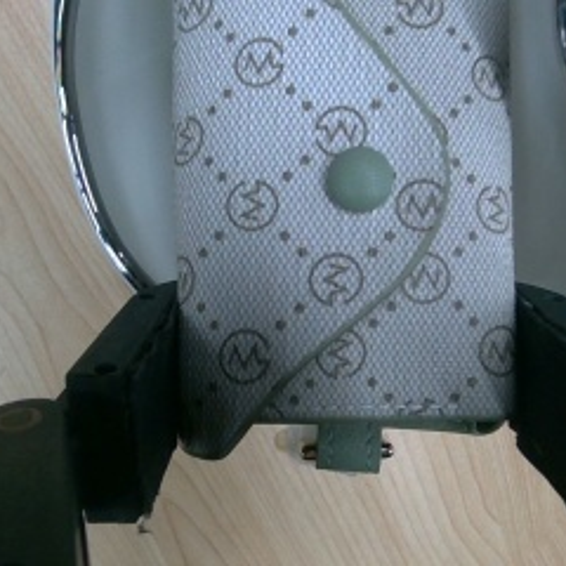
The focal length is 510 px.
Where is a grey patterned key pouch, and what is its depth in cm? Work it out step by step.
Position in the image: (345, 270)
Opposite edges: (181, 237), (511, 232)
Apparent size = √((511 − 181)² + (237 − 232)²) = 330 px
True size ≈ 5.1 cm
Distance = focal length × true size / apparent size = 510 × 5.1 / 330 = 7.9 cm
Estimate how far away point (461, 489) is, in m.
0.244
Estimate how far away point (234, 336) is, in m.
0.078
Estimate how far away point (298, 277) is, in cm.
7.7
